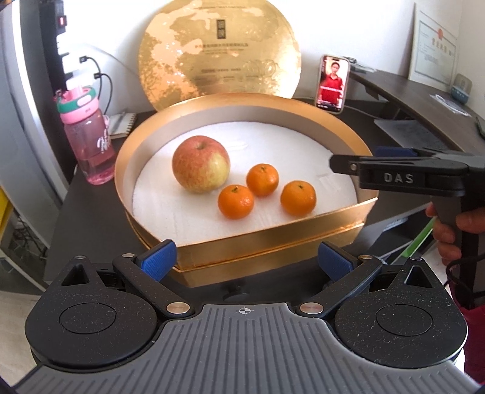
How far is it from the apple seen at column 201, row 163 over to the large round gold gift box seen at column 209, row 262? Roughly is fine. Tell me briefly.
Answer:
approx 13 centimeters
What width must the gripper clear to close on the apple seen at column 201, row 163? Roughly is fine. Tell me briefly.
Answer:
Something like 8 centimeters.
